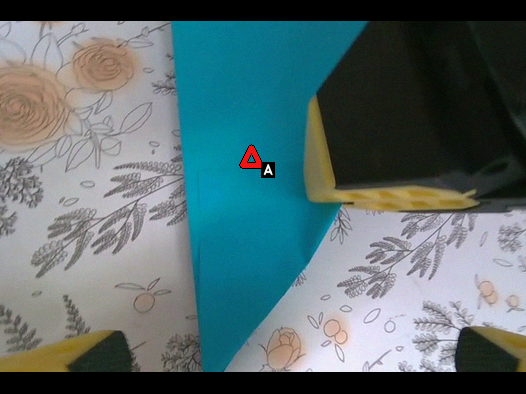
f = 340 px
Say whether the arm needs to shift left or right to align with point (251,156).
Pretty sure it's left.
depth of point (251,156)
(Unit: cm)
17.2cm.
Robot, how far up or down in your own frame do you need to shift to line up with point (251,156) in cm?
Just 2.4cm up.
